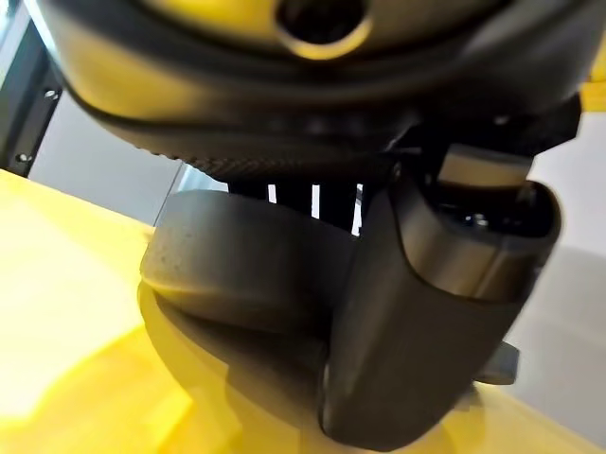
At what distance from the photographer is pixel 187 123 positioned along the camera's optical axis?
0.056 metres

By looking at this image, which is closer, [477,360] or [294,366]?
[477,360]

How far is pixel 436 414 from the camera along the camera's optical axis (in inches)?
2.97

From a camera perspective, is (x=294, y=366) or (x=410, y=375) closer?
(x=410, y=375)

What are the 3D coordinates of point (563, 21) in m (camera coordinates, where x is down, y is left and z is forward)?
(-0.031, -0.036, 0.040)

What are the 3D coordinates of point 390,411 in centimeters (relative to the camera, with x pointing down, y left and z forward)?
(4.6, -1.9, 7.5)

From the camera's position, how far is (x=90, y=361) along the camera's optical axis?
0.081 m

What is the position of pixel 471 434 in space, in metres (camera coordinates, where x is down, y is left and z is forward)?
(0.073, -0.057, 0.107)

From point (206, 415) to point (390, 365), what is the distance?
0.054m

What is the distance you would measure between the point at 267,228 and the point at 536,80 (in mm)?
77

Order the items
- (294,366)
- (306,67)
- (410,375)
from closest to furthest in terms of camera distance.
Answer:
(306,67) < (410,375) < (294,366)

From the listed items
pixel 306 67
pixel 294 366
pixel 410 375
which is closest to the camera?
pixel 306 67

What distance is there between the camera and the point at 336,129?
0.175ft

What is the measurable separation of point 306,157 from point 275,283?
47 millimetres

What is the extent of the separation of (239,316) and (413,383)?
0.201ft

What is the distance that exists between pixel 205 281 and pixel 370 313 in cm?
6.0

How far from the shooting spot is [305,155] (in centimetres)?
6.1

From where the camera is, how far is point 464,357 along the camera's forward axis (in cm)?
6.5

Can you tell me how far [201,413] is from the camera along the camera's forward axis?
0.080 m

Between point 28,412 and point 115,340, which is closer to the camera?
point 28,412

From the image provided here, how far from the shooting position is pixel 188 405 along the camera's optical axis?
8.1 centimetres

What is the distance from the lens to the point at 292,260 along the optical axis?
9.5 cm
